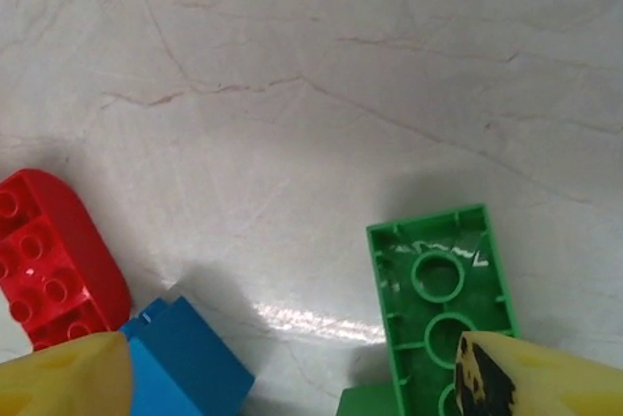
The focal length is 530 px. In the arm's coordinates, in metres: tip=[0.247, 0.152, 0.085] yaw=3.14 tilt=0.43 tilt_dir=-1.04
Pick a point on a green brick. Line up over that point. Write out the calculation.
Green brick: at (439, 287)
Where the gripper would land: (345, 250)
Error right in the picture ≈ 0.027 m
Error up in the picture ≈ -0.003 m
Picture right, in the arm's axes = (cos(yaw), sin(yaw)) = (cos(3.14), sin(3.14)) = (-1.000, 0.002)
Picture up, in the arm's axes = (-sin(yaw), cos(yaw)) = (-0.002, -1.000)
Move = error right * picture right + error up * picture up = 0.027 * (-1.000, 0.002) + (-0.003) * (-0.002, -1.000) = (-0.027, 0.003) m
Target = tip + move = (0.247, 0.152) + (-0.027, 0.003) = (0.220, 0.155) m
Length of the move = sqrt((-0.027)^2 + 0.003^2) = 0.027 m
Lined up before the move (within 0.02 m)? 0.027 >= 0.02, so no
